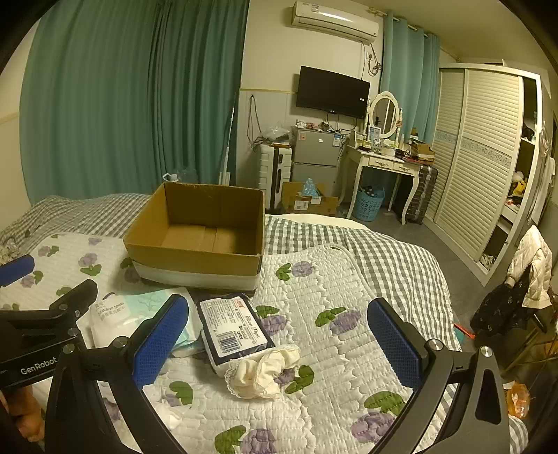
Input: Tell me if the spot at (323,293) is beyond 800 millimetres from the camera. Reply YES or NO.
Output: NO
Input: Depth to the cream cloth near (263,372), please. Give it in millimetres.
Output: I'd estimate 201 millimetres.
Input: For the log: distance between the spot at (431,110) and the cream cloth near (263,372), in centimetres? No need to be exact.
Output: roughly 285 centimetres
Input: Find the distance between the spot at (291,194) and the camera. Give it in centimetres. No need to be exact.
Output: Roughly 178 centimetres from the viewpoint.
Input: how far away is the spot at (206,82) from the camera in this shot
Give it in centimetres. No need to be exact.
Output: The camera is 162 centimetres from the spot at (206,82).
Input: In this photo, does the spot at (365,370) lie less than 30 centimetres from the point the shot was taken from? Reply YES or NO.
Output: YES
